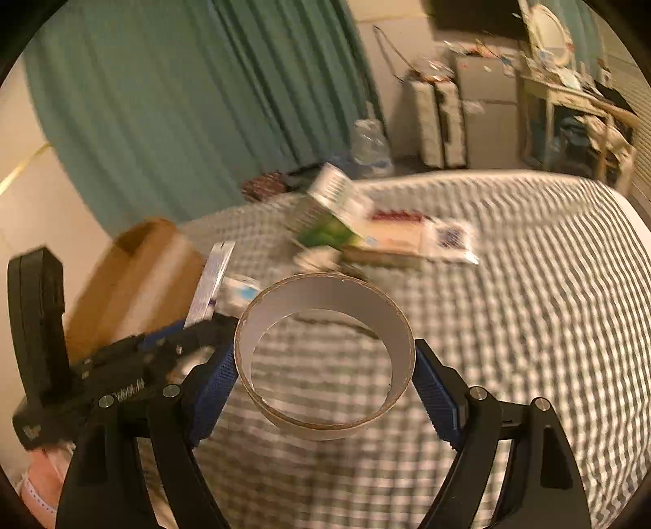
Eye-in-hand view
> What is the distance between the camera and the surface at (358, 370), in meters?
About 0.237 meters
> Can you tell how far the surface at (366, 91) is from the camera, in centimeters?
About 146.0 centimeters
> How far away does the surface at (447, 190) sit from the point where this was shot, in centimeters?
About 32.8 centimeters
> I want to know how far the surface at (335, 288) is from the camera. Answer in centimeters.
About 12.5 centimeters
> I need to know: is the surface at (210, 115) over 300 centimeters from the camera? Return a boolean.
False
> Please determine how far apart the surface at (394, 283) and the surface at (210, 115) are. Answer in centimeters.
About 152.9 centimeters
